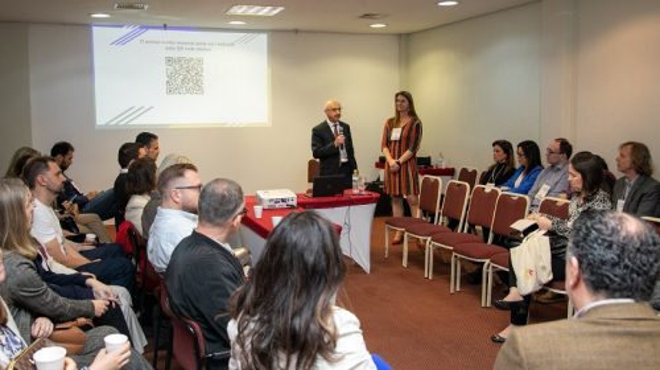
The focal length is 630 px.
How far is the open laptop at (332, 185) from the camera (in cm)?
543.4
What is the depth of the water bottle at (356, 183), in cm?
578.1
